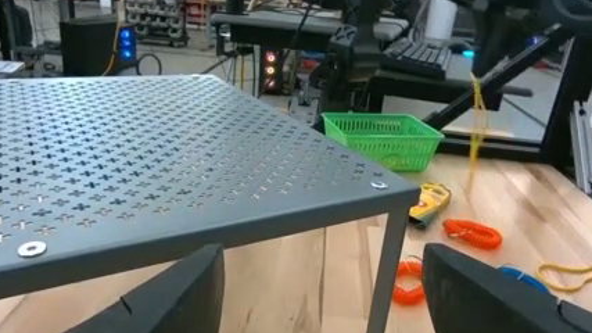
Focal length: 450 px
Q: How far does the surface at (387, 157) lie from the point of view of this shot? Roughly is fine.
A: 63cm
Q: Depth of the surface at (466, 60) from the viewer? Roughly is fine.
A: 124cm
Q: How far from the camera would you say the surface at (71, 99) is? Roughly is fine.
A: 34cm
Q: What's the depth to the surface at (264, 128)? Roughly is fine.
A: 31cm
